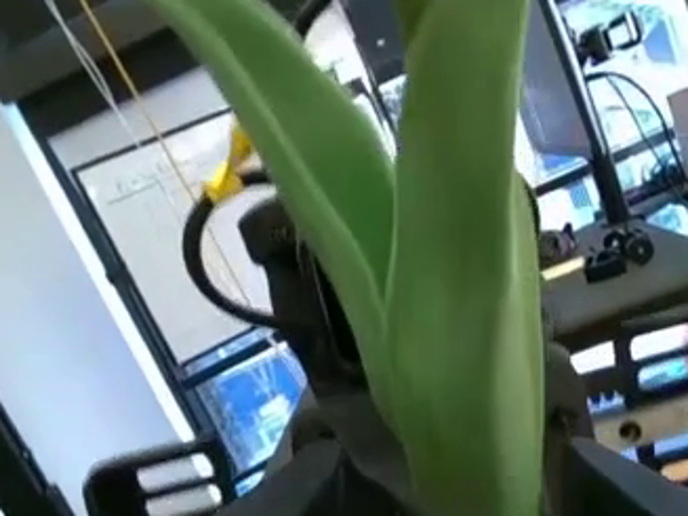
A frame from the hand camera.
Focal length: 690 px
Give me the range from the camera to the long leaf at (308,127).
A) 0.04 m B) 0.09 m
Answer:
B
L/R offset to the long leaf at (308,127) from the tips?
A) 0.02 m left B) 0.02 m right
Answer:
A
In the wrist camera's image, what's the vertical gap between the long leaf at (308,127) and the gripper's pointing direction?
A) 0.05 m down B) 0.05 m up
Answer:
B
